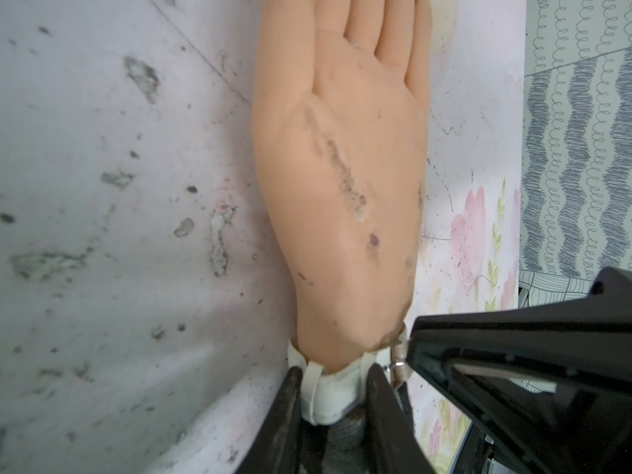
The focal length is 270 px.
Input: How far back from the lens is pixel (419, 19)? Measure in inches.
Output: 4.3 in
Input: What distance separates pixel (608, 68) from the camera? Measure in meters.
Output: 0.377 m
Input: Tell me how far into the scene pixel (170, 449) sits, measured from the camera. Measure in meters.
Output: 0.090 m
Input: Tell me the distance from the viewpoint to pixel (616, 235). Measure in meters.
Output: 0.422 m
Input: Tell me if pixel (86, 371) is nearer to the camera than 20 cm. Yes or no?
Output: yes
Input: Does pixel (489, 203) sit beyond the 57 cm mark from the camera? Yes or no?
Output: no
